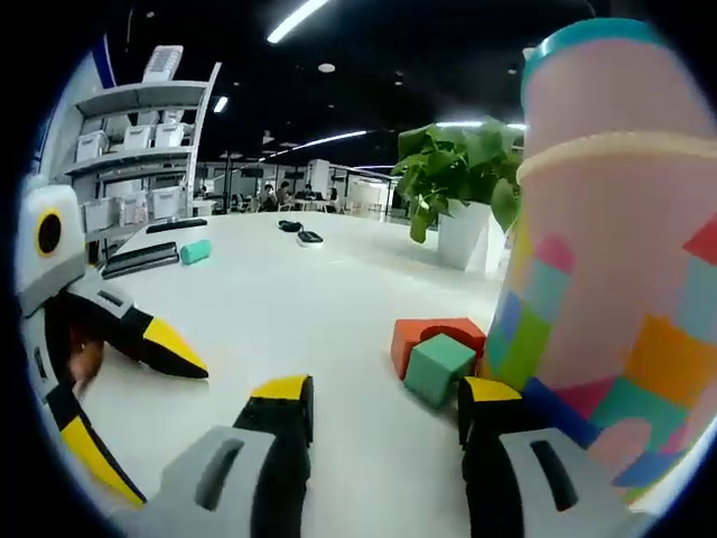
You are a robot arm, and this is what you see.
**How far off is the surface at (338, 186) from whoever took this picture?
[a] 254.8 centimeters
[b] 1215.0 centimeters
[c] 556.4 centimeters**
[c] 556.4 centimeters

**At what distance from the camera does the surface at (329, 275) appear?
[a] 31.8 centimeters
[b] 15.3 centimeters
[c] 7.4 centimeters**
[a] 31.8 centimeters

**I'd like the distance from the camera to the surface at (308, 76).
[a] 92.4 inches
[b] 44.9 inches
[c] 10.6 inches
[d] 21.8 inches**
[a] 92.4 inches

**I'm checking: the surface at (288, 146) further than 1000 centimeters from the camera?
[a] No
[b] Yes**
[a] No

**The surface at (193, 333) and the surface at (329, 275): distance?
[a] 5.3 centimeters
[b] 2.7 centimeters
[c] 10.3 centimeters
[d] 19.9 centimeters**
[d] 19.9 centimeters

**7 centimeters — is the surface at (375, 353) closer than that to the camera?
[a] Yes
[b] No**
[b] No

